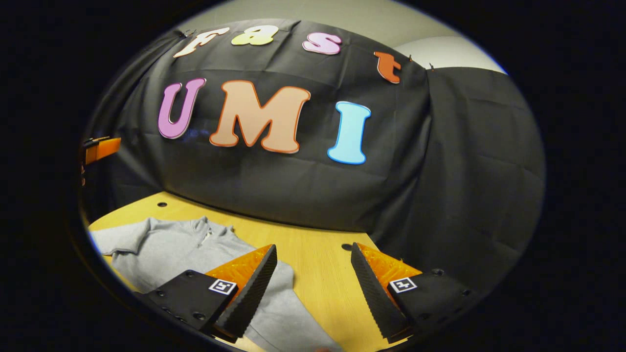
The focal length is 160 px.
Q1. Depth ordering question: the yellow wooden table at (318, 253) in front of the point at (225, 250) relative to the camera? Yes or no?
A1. no

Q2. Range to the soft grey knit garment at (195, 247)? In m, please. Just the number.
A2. 0.338

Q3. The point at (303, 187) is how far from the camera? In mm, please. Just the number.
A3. 651

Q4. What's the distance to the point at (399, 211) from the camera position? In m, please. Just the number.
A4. 0.753

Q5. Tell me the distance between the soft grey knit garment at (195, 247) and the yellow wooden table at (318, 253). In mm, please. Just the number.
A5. 417

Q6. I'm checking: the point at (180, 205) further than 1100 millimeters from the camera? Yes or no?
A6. no

